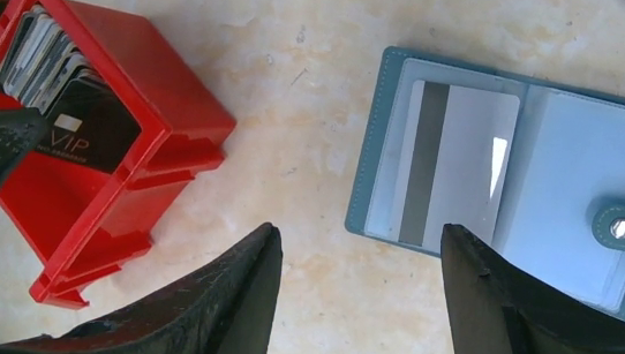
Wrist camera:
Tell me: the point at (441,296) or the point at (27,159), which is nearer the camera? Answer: the point at (441,296)
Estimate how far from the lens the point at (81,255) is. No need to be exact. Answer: 12 inches
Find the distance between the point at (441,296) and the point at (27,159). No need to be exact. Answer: 12 inches
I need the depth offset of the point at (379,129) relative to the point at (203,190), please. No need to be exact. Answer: -3 inches
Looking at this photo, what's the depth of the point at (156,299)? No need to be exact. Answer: 4 inches
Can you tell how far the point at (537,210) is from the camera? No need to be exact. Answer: 9 inches
